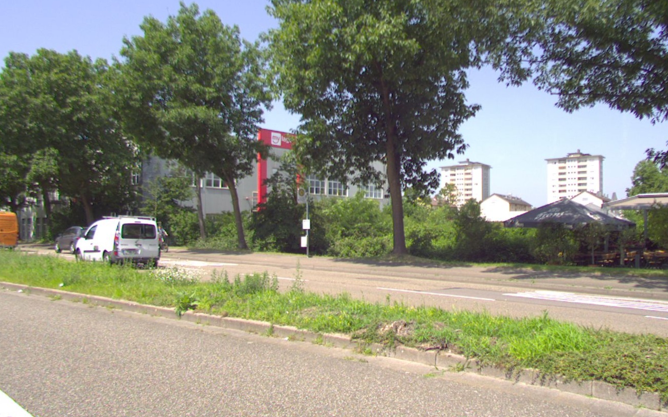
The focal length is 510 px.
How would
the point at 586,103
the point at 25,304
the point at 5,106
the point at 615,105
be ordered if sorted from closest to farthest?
1. the point at 25,304
2. the point at 615,105
3. the point at 586,103
4. the point at 5,106

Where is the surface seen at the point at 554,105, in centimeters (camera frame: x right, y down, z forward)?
(835, -378, 1878)

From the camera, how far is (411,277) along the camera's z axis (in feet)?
54.5

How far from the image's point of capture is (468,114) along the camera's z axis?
1811 centimetres

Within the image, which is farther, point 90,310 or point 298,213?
point 298,213

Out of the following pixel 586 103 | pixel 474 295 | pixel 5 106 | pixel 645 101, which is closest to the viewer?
pixel 474 295

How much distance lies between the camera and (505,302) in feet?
32.8

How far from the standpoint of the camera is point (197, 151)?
102 feet

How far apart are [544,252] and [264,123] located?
58.6 ft

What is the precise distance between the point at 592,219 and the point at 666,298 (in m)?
10.7

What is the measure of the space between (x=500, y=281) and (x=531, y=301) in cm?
412

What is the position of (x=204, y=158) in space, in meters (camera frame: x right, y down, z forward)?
(-7.13, -2.68, 29.23)

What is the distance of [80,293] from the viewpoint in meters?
10.5

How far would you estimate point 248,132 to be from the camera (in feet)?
99.5

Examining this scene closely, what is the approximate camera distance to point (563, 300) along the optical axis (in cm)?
1078

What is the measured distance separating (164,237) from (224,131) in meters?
11.7

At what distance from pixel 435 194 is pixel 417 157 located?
11.4 ft

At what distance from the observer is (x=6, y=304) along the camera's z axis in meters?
10.3

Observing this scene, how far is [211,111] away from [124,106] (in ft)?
16.9

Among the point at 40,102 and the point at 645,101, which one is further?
the point at 40,102

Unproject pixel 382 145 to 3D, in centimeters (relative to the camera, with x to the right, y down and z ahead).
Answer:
(205, -258, 2142)

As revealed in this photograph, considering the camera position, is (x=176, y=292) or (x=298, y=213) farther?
(x=298, y=213)

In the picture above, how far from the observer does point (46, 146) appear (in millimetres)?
42709
